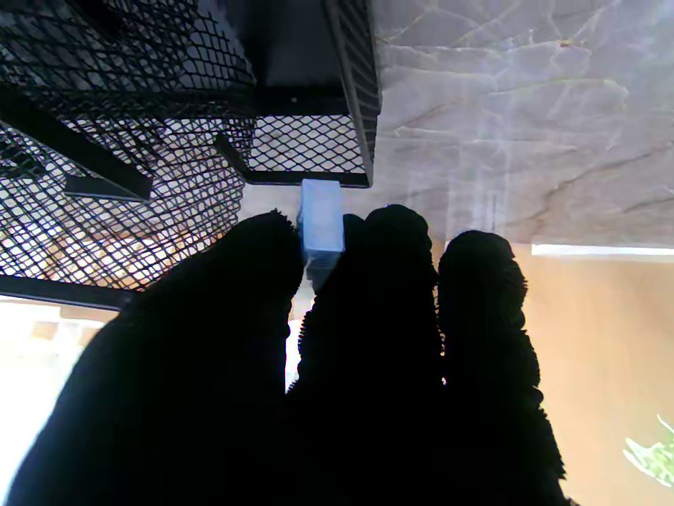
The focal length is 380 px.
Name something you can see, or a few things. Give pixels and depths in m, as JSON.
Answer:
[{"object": "small pale blue eraser", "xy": [321, 215], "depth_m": 0.097}]

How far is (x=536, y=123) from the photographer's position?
6.52 inches

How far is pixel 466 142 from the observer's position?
0.610ft

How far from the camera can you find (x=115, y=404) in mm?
55

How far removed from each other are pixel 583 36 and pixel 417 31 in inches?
1.97

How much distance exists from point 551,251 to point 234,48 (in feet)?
0.994

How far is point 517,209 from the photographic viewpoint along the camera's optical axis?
0.261 m

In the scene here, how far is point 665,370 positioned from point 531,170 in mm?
202

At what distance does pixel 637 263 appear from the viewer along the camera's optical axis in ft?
1.016

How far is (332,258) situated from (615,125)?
0.144 meters

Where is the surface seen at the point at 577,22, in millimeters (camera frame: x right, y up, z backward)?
(71, 68, -114)

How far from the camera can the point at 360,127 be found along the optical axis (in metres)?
0.107

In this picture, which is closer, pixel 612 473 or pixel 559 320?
pixel 612 473

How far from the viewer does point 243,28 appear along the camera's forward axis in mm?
132

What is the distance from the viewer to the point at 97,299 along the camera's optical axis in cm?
10.6

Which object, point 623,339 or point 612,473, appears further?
point 623,339

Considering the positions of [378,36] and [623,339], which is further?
[623,339]

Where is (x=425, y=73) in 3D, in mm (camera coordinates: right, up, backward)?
(33, 66, -143)
